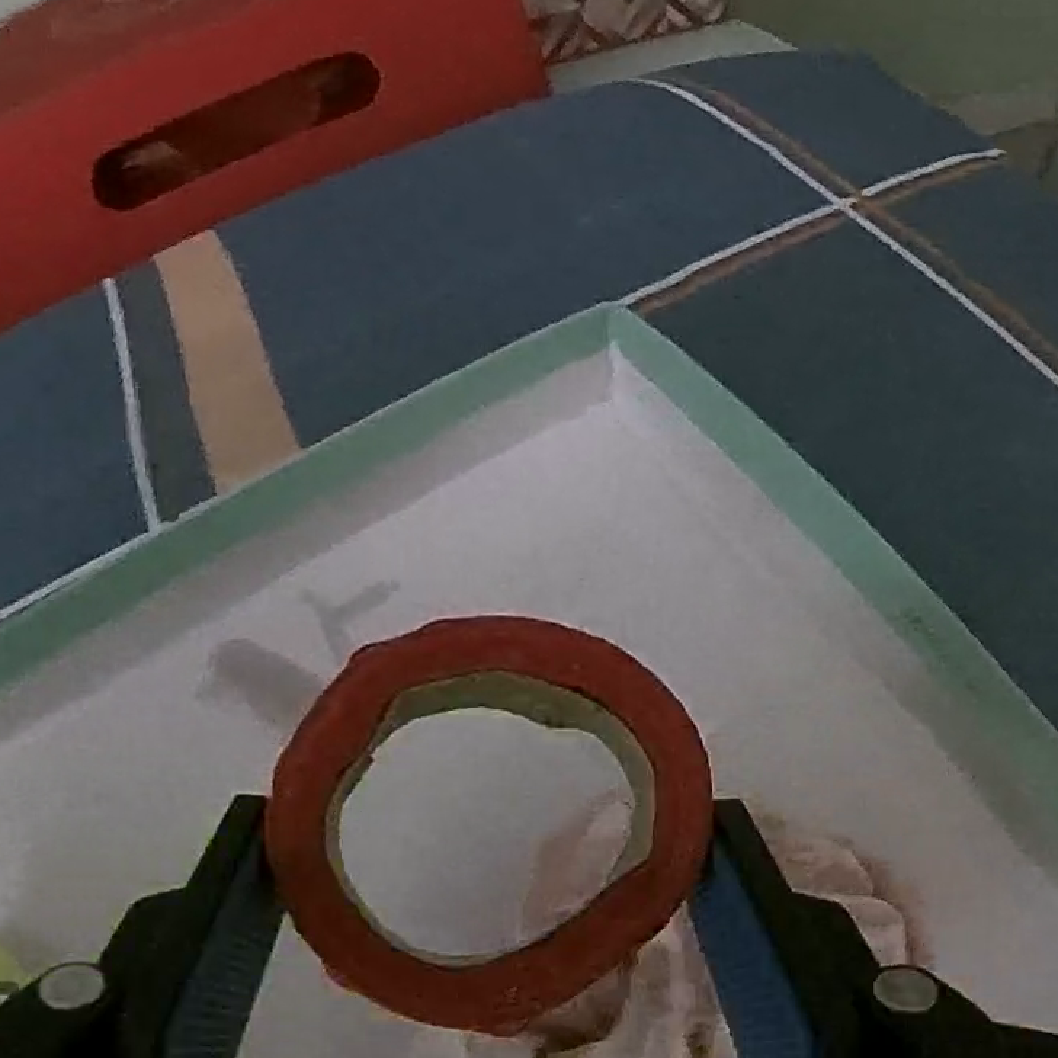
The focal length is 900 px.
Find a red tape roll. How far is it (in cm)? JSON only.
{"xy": [552, 675], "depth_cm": 11.4}
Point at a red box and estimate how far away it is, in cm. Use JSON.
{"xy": [287, 45], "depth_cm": 37.0}
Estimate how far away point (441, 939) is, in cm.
16.3
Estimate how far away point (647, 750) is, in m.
0.110
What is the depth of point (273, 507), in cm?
19.9
